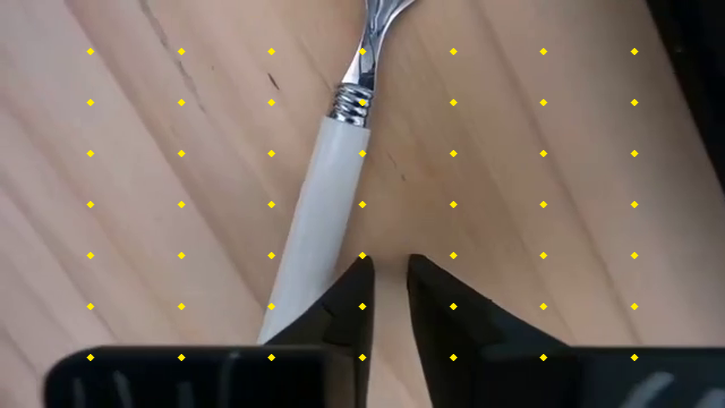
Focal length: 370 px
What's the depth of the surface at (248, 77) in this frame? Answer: Roughly 10.3 cm.
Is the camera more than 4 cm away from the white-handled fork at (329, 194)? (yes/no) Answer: yes
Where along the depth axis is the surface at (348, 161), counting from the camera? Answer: Close to 10.0 cm.
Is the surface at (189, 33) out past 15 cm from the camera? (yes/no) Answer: no
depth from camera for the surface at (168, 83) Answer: Approximately 10.6 cm.
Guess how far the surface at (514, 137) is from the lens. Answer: The surface at (514, 137) sits about 10.0 cm away.
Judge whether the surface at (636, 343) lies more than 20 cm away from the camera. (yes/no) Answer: no
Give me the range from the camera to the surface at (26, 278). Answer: 12.6 cm.
